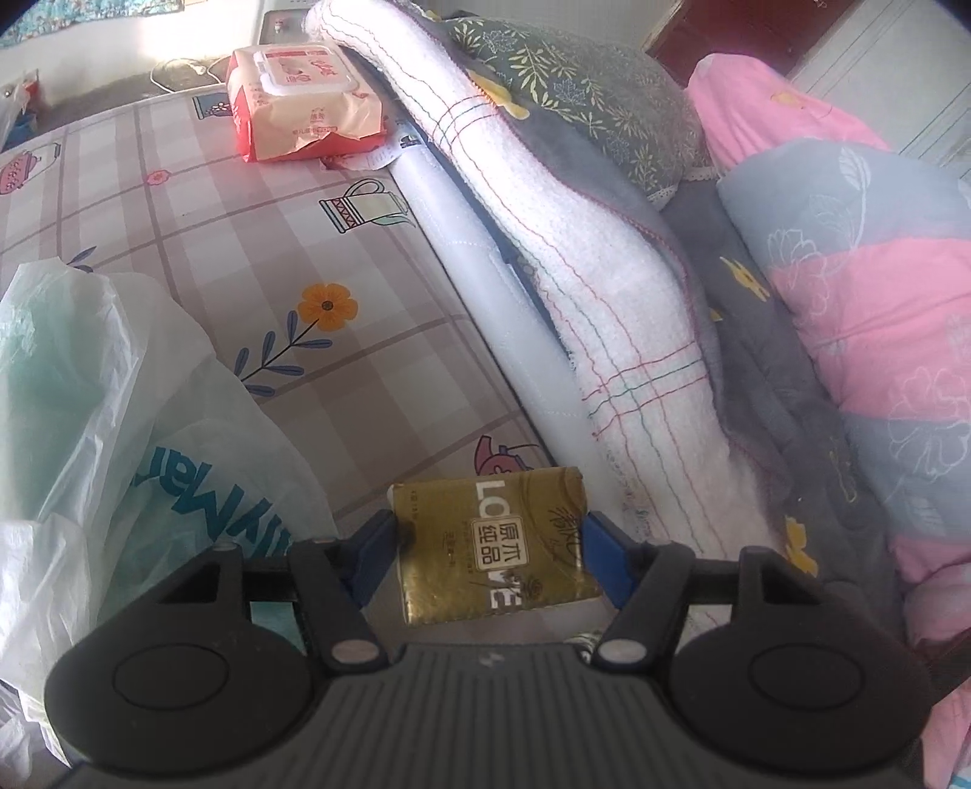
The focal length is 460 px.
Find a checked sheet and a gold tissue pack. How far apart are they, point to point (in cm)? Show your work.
Checked sheet: pixel (181, 242), depth ≈ 23.5 cm
Gold tissue pack: pixel (495, 546), depth ≈ 14.6 cm
Gap in the image plane ≈ 26.1 cm
Depth gap = 23.5 − 14.6 = 8.9 cm
Distance = √(gap in the image plane² + depth gap²) = √(26.1² + 8.9²) = 27.6 cm
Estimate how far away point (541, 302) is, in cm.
29.3
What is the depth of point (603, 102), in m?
0.35
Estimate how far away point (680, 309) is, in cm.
26.9
